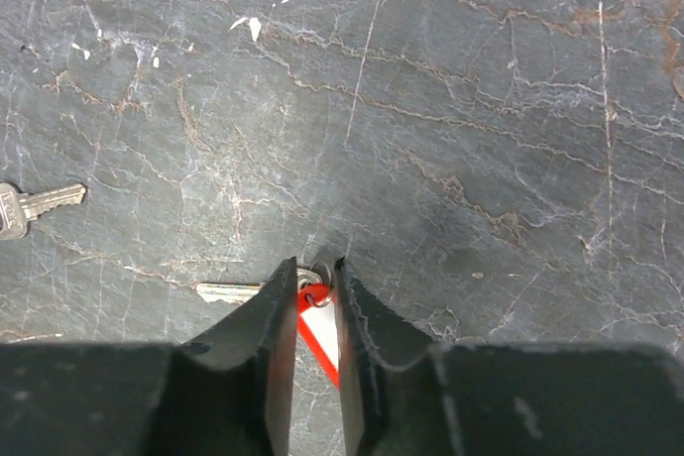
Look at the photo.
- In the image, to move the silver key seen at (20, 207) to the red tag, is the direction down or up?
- Down
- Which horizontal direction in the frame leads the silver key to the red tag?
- Right
